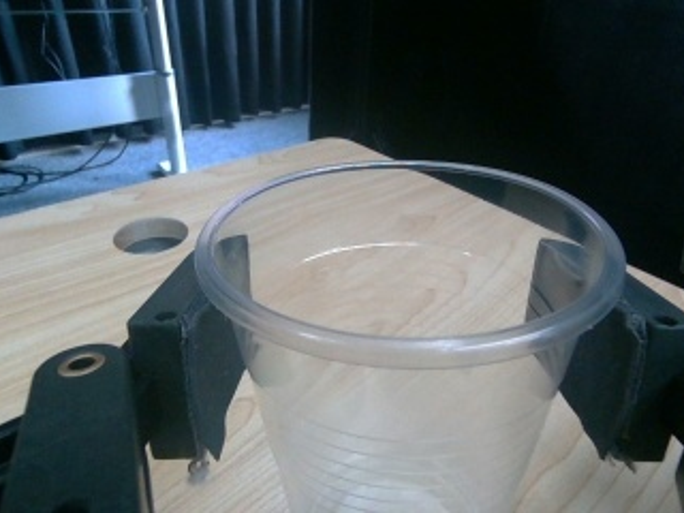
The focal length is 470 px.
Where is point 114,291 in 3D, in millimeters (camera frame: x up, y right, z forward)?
(-21, -135, 276)

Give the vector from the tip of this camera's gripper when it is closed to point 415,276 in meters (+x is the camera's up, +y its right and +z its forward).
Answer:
(0.002, 0.008, 0.007)

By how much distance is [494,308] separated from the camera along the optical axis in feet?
0.346

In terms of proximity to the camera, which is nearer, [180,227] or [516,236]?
[516,236]

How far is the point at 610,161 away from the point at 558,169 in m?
0.119

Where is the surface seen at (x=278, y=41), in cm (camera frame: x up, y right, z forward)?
(103.6, -30.4, 223.7)

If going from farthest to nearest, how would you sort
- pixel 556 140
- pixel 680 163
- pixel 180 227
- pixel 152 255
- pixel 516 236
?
pixel 556 140, pixel 680 163, pixel 180 227, pixel 152 255, pixel 516 236

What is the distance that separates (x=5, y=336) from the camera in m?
0.241

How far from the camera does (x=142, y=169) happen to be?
1.801 m

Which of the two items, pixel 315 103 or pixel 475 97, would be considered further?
pixel 315 103

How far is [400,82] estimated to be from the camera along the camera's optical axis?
4.559ft

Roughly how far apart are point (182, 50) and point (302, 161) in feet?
6.055

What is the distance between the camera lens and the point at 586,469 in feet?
0.640

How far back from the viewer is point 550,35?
1018 millimetres

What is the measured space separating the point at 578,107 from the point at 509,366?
1.131 meters

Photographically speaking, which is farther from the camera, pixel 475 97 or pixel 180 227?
pixel 475 97

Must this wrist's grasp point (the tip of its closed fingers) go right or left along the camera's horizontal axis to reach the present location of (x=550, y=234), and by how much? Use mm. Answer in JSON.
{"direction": "right", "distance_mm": 29}

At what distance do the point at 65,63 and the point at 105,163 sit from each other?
0.376 m

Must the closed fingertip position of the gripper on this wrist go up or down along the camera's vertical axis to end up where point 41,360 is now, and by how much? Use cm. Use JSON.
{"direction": "down", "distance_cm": 4.4}

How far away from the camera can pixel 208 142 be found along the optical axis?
2059 mm

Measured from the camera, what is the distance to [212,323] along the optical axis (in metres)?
0.079

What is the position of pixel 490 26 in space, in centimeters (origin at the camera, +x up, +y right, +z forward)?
(56.2, 36.3, 112.5)

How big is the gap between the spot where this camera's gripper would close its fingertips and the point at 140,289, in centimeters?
21.1

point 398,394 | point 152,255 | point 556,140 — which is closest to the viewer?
point 398,394

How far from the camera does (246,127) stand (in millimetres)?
2265

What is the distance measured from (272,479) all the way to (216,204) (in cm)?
24.1

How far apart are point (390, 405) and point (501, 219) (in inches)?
2.14
